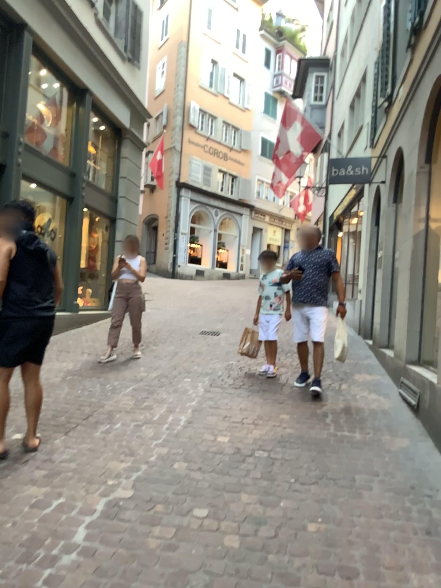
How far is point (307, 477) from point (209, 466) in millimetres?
603

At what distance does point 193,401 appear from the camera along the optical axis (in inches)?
167

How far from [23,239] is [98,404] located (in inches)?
63.3

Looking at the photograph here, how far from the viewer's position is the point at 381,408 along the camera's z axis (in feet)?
13.9

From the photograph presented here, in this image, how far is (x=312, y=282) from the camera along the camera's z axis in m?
4.90

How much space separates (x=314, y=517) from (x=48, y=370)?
3.37 metres

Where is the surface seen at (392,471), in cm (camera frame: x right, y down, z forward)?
(108, 115, 305)

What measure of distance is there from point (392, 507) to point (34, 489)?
1.93 m

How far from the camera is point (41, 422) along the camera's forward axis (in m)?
3.63

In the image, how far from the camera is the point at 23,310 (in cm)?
308

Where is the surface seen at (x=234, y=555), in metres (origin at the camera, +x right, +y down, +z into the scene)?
(0.06, 1.17, 2.12)

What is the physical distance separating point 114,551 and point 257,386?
2.83 m

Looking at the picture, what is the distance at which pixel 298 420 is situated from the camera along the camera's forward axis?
390 cm

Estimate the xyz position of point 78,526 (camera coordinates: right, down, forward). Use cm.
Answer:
(-67, 113, 231)

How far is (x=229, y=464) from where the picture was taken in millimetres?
3064

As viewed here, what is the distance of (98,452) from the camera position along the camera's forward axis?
3.14 meters

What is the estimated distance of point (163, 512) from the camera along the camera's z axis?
246 centimetres
